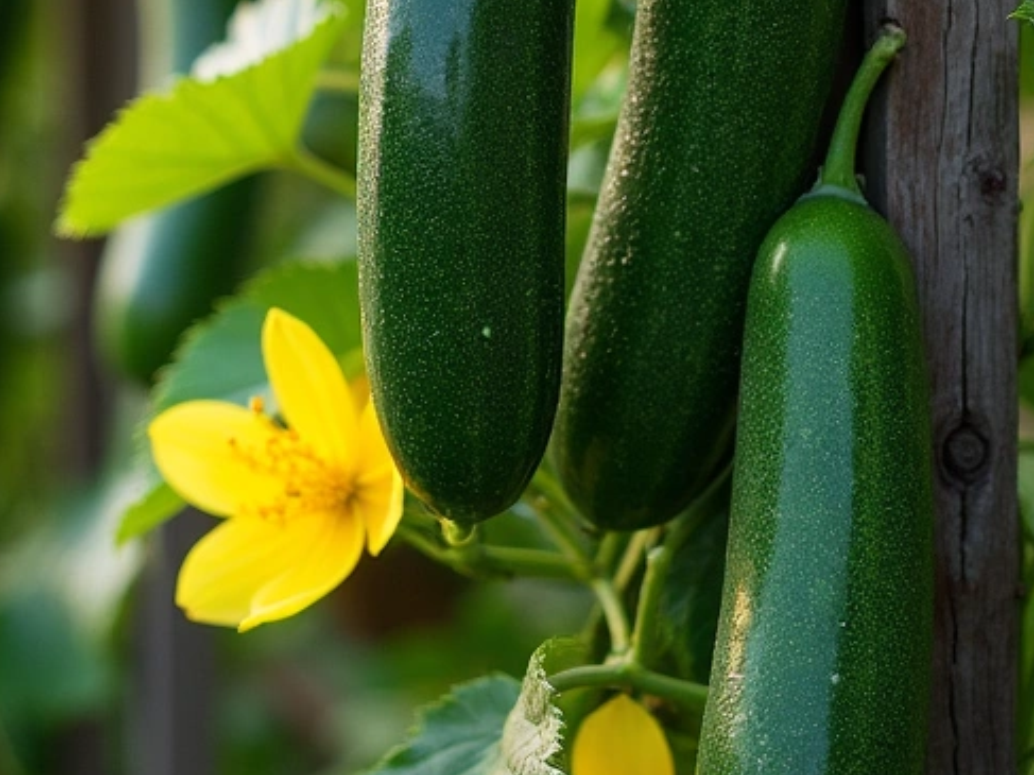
**Question:** How far away from the viewer does the dark green cucumber near 820,616 sit, in mm?
**Answer:** 488

**Question:** Let me check the distance from the dark green cucumber near 820,616 to the pale green leaf underside near 211,115. I need it in mm.
**Answer:** 191

**Question:** Can you tell how far pixel 688,408 is from the camera, in mm?
**Answer:** 530

**Question:** What depth does the camera see the pale green leaf underside near 211,115 at, in mm?
**Answer:** 632

